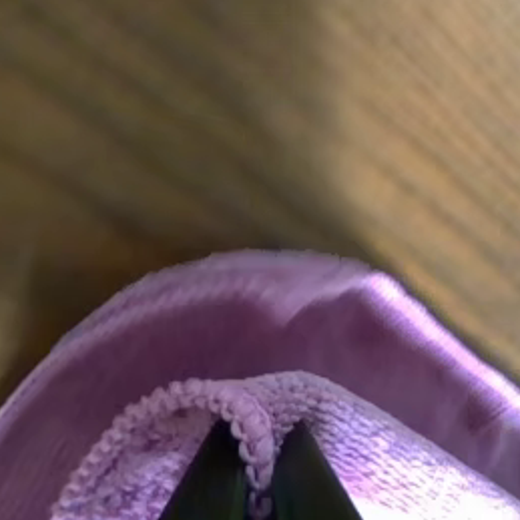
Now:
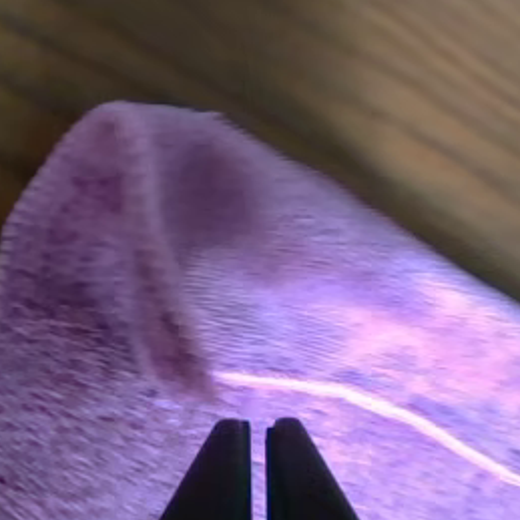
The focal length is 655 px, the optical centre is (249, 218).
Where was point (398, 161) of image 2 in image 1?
[419, 231]
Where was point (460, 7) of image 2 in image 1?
[484, 98]
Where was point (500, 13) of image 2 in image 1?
[514, 106]
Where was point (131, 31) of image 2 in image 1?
[223, 94]
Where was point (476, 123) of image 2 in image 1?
[484, 202]
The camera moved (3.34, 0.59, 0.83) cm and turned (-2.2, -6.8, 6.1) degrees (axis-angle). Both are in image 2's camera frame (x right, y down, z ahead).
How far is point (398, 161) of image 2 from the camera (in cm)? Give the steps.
In image 1: (419, 231)
Lens distortion: small
With the camera's turn undone = (419, 231) rotated by (2.2, 6.8, -6.1) degrees = (504, 183)
Shift in x = 504 − 398 = 106 px
Pixels from centre = 504 − 249 = 255 px
Depth = (focal length × move right − pixels from centre × move ahead) ÷ shift = (655 × 3.34 − 255 × 0.83) ÷ 106 = (2187.7 − 211.65) ÷ 106 = 1976.05 ÷ 106 = 18.6 cm
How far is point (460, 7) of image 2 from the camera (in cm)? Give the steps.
In image 1: (484, 98)
Lens distortion: small
With the camera's turn undone = (484, 98) rotated by (2.2, 6.8, -6.1) degrees = (562, 35)
Shift in x = 562 − 460 = 102 px
Pixels from centre = 562 − 249 = 313 px
Depth = (focal length × move right − pixels from centre × move ahead) ÷ shift = (655 × 3.34 − 313 × 0.83) ÷ 102 = (2187.7 − 259.79) ÷ 102 = 1927.91 ÷ 102 = 18.9 cm
